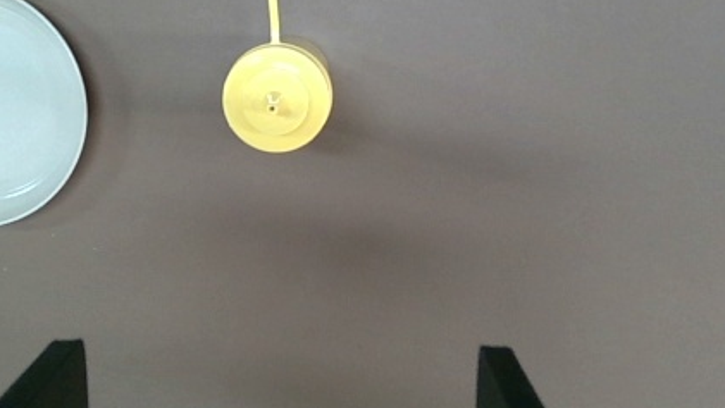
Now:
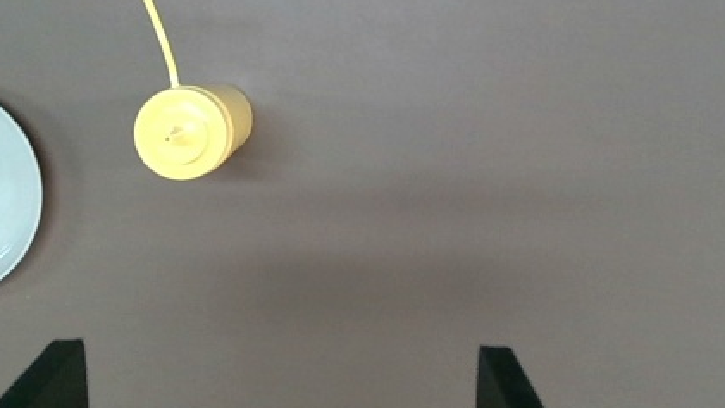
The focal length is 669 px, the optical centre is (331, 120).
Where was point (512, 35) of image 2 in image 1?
[628, 36]
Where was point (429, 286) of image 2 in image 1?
[487, 290]
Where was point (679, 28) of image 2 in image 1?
out of view
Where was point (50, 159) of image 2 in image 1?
[98, 91]
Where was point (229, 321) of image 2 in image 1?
[268, 294]
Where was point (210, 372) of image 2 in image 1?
[238, 344]
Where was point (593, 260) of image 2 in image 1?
[664, 290]
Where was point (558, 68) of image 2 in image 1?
[671, 80]
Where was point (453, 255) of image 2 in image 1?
[519, 262]
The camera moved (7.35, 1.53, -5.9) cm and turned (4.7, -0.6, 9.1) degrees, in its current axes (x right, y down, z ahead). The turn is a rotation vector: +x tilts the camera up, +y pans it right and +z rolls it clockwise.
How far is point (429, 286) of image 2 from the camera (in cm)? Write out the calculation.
In image 1: (487, 290)
Lens distortion: small
Corrected for the turn = (487, 290) rotated by (-4.7, 0.6, -9.1) degrees = (528, 322)
Parallax in x = 528 − 429 = 99 px
Pixels from centre = 528 − 331 = 197 px
Depth = (focal length × move right − pixels from centre × move ahead) ÷ parallax = (669 × 7.35 − 197 × (-5.9)) ÷ 99 = (4917.15 − (-1162.3)) ÷ 99 = 6079.45 ÷ 99 = 61.4 cm
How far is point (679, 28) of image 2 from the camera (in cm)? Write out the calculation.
In image 1: out of view, so can't triangulate
Depth by eye ≈ 59.3 cm
